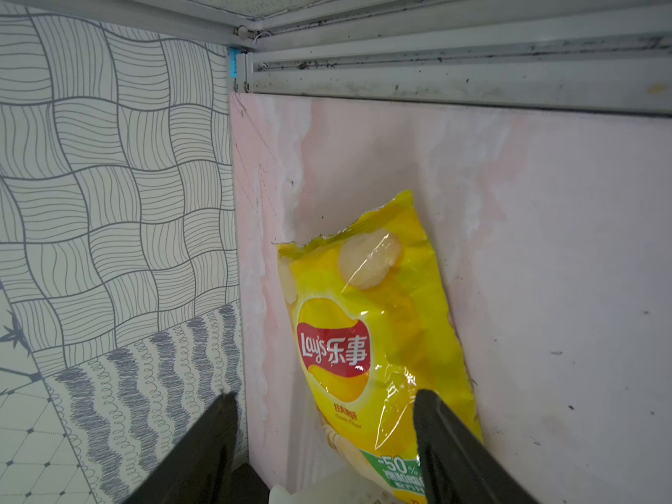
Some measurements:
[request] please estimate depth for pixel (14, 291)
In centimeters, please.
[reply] The depth is 30.4 cm.
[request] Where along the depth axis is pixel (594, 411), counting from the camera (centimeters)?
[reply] Approximately 16.4 cm.
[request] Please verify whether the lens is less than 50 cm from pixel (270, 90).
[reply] Yes.
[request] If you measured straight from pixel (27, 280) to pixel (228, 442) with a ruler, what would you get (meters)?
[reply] It comes to 0.394 m.
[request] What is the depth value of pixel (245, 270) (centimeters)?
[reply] Looks like 44.6 cm.
